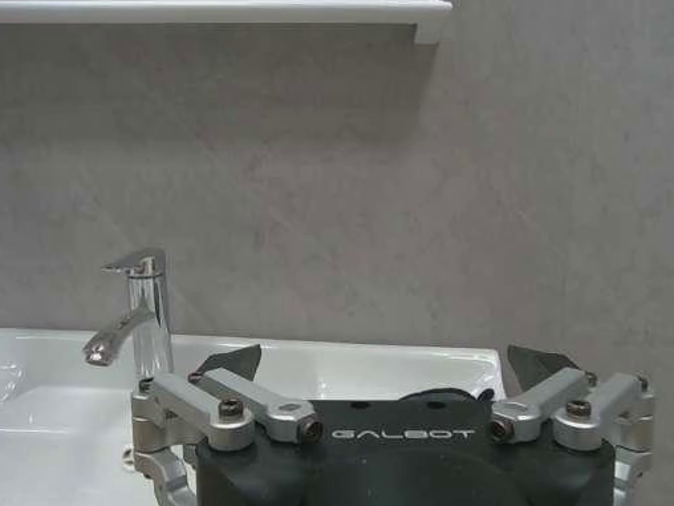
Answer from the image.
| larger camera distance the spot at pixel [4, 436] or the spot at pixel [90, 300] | The spot at pixel [90, 300]. |
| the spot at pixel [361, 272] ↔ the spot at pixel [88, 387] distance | 14.8 in. |
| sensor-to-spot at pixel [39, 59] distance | 25.1 in. |
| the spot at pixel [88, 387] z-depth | 26.3 in. |
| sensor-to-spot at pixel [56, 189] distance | 26.2 in. |
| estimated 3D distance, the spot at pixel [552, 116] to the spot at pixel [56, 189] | 24.4 in. |
